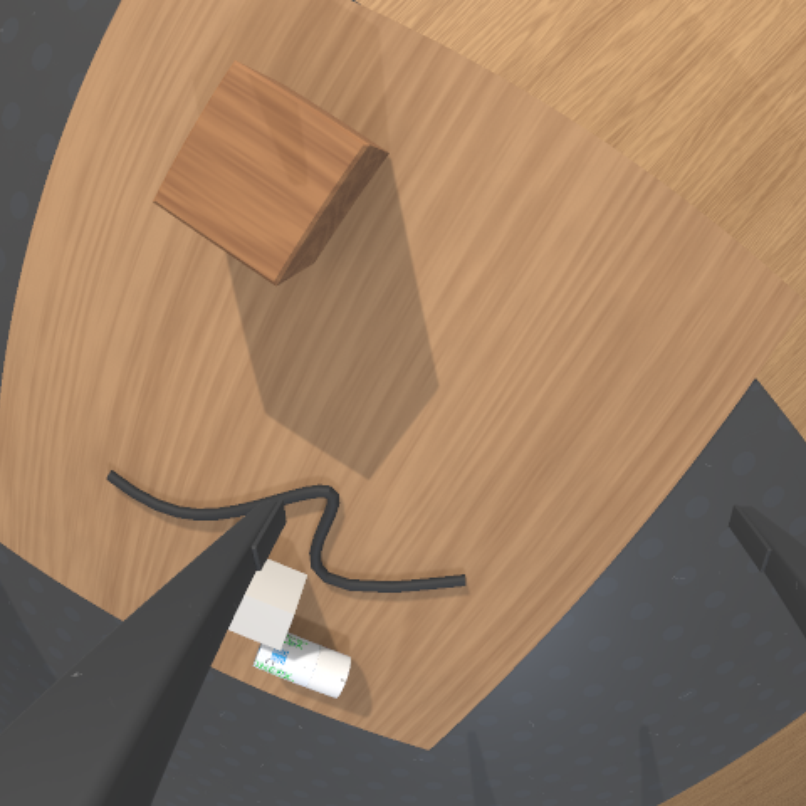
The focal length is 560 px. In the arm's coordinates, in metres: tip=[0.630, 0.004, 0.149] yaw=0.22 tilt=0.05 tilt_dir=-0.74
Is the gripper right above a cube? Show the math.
Cube: at (267, 173)
Spot straight below the gripper: (486, 346)
Gap right in the image ≈ -0.070 m
Gap up in the image ≈ 0.070 m
Image right, in the arm's axes = (cos(yaw), sin(yaw)) = (cos(0.22), sin(0.22)) = (0.976, 0.218)
Image up, in the arm's axes = (-sin(yaw), cos(yaw)) = (-0.218, 0.976)
Move = gap right × image right + gap up × image up = -0.070 × (0.976, 0.218) + 0.070 × (-0.218, 0.976) = (-0.084, 0.053) m
New position = tip + move = (0.630, 0.004) + (-0.084, 0.053) = (0.546, 0.057) m
Length of the move = √((-0.084)² + 0.053²) = 0.099 m
Lined up (within 0.02 m)? 0.099 ≥ 0.02, so no
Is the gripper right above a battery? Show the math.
Battery: at (306, 665)
Spot straight below the gripper: (486, 346)
Gap right in the image ≈ -0.092 m
Gap up in the image ≈ -0.169 m
Image right, in the arm's axes = (cos(yaw), sin(yaw)) = (cos(0.22), sin(0.22)) = (0.976, 0.218)
Image up, in the arm's axes = (-sin(yaw), cos(yaw)) = (-0.218, 0.976)
Move = gap right × image right + gap up × image up = -0.092 × (0.976, 0.218) + (-0.169) × (-0.218, 0.976) = (-0.053, -0.185) m
New position = tip + move = (0.630, 0.004) + (-0.053, -0.185) = (0.577, -0.181) m
Length of the move = √((-0.053)² + (-0.185)²) = 0.192 m
Lined up (within 0.02 m)? 0.192 ≥ 0.02, so no
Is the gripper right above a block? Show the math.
Block: at (269, 605)
Spot straight below the gripper: (486, 346)
Gap right in the image ≈ -0.100 m
Gap up in the image ≈ -0.117 m
Image right, in the arm's axes = (cos(yaw), sin(yaw)) = (cos(0.22), sin(0.22)) = (0.976, 0.218)
Image up, in the arm's axes = (-sin(yaw), cos(yaw)) = (-0.218, 0.976)
Move = gap right × image right + gap up × image up = -0.100 × (0.976, 0.218) + (-0.117) × (-0.218, 0.976) = (-0.072, -0.136) m
New position = tip + move = (0.630, 0.004) + (-0.072, -0.136) = (0.558, -0.132) m
Length of the move = √((-0.072)² + (-0.136)²) = 0.154 m
Lined up (within 0.02 m)? 0.154 ≥ 0.02, so no
